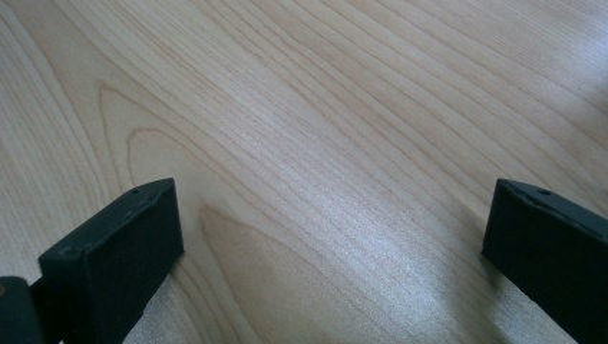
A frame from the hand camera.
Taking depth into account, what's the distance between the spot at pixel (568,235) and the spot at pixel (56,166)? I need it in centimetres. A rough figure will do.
~15 cm

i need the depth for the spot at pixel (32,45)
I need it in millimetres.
~136 mm

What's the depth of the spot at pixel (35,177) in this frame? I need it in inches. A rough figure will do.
~4 in

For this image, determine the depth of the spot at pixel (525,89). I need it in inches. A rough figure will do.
~5 in

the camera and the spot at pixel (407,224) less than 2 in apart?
no

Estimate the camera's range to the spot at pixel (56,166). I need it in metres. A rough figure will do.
~0.11 m

